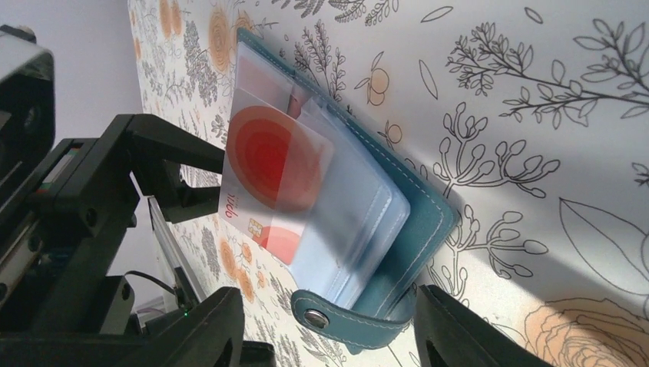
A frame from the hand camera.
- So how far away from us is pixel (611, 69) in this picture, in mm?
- Close to 69 mm.
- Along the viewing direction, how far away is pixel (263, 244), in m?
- The depth is 0.190 m.
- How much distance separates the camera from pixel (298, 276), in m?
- I'd say 0.177 m.
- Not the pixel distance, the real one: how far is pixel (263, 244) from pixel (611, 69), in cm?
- Around 16.6 cm, point to point.
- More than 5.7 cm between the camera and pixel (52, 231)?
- yes
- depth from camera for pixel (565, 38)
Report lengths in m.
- Pixel (565, 38) sits about 0.075 m away.
